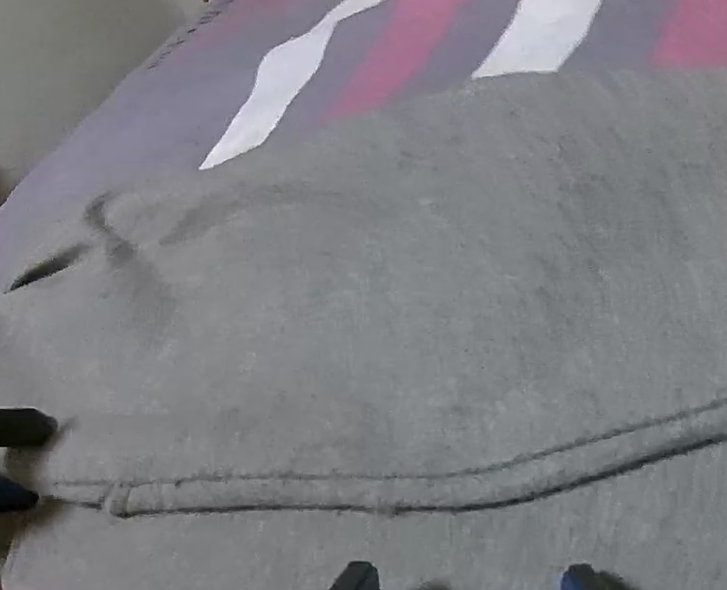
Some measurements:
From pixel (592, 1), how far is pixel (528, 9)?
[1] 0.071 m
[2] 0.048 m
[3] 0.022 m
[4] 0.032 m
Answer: [2] 0.048 m
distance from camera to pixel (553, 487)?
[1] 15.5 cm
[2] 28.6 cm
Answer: [1] 15.5 cm
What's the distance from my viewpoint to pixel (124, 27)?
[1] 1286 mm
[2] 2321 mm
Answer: [2] 2321 mm
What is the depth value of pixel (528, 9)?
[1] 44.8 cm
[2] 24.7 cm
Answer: [1] 44.8 cm
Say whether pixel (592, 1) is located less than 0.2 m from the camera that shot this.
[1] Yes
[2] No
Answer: [2] No
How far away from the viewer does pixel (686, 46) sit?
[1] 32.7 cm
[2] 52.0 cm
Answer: [1] 32.7 cm
